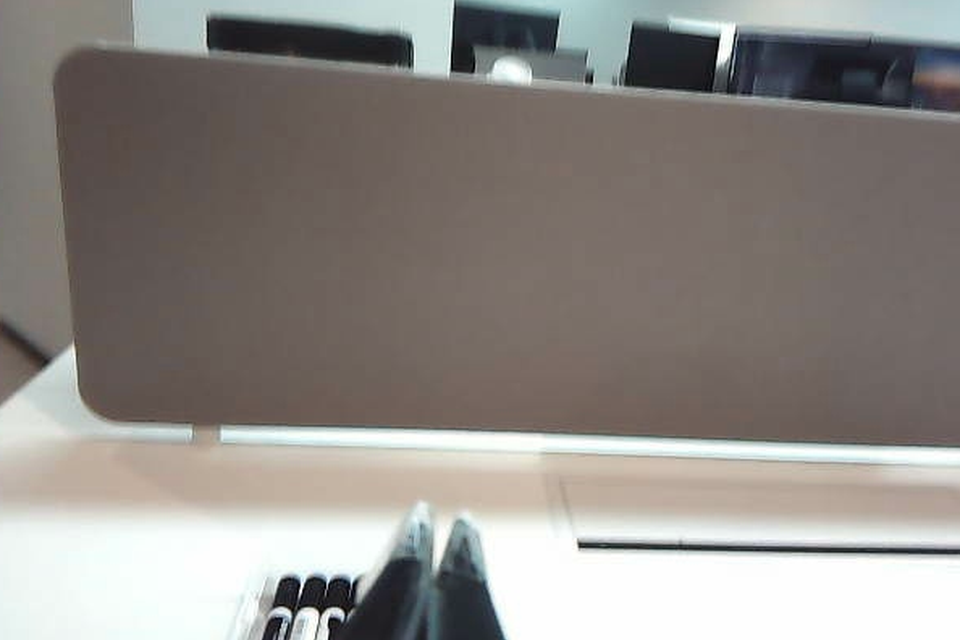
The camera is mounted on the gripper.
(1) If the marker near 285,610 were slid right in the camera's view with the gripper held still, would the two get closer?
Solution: yes
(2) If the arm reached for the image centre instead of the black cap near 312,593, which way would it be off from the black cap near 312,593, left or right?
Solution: right
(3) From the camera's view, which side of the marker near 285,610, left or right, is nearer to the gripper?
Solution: right
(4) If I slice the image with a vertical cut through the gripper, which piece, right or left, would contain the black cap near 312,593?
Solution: left
